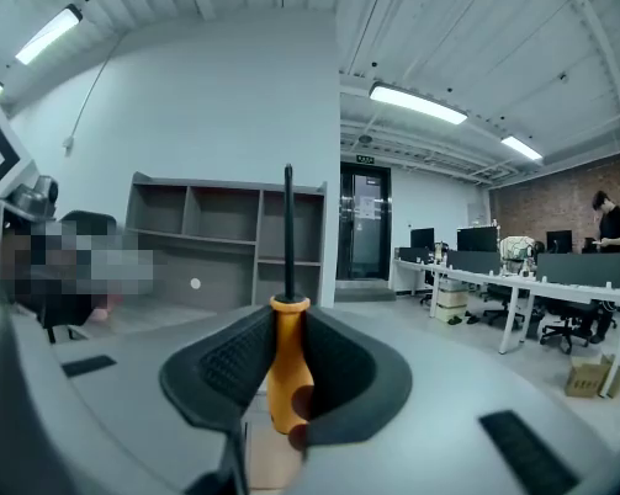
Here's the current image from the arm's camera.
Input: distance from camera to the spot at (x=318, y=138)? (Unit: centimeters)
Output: 80.3 cm
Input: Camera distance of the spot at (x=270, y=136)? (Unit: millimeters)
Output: 767 mm
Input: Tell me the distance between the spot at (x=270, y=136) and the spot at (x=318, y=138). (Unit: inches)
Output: 9.3 in
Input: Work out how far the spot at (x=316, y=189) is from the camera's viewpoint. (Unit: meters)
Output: 0.805 m
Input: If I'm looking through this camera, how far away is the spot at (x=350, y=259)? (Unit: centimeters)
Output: 371.3 cm
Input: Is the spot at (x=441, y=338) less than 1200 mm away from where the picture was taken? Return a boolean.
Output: false
